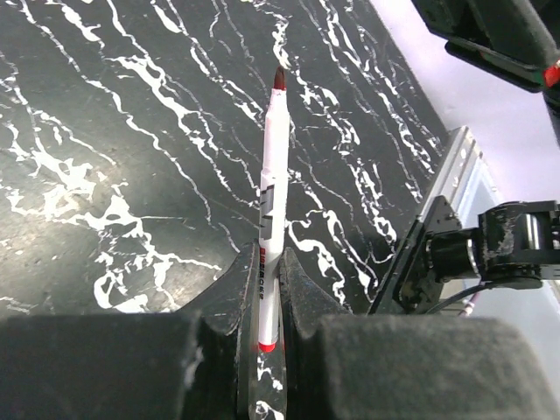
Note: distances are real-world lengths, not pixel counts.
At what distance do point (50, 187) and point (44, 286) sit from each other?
6.1 centimetres

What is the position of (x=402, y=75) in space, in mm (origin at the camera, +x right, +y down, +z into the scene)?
(195, -207, 520)

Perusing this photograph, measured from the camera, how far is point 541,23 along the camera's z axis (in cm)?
9.6

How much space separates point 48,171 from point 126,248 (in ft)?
0.222

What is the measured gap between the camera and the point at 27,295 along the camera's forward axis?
19.5cm

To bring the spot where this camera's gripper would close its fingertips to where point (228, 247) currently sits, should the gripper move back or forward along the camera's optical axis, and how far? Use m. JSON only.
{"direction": "forward", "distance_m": 0.131}

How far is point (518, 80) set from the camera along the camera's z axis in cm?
11.9

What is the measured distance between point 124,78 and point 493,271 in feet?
1.309

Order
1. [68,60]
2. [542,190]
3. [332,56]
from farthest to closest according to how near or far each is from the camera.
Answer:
[542,190], [332,56], [68,60]

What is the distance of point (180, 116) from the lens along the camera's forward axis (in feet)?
0.915

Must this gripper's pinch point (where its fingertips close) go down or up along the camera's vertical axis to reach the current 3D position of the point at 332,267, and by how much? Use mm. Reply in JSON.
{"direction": "down", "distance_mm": 37}

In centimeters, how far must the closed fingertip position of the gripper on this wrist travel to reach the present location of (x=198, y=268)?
12.7

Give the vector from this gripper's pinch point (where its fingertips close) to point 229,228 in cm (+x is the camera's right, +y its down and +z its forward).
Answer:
(-3.5, -0.5, 13.5)

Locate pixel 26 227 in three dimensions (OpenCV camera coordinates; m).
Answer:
(-0.147, 0.009, 0.202)

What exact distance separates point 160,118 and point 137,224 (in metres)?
0.087

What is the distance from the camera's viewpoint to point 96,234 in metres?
0.224

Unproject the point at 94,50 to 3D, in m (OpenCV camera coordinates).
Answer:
(-0.131, -0.118, 0.248)

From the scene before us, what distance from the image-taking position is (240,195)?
0.977ft

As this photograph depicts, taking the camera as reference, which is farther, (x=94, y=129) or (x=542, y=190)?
(x=542, y=190)

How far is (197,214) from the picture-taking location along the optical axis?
27.0 centimetres

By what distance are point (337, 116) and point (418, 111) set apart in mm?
199

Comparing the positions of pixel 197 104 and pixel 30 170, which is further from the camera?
pixel 197 104

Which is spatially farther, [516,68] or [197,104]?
[197,104]

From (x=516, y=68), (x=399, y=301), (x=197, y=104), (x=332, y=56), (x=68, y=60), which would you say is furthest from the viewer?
(x=332, y=56)

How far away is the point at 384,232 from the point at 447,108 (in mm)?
322

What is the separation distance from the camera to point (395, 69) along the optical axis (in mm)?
510

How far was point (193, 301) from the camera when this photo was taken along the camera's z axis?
3.49 inches
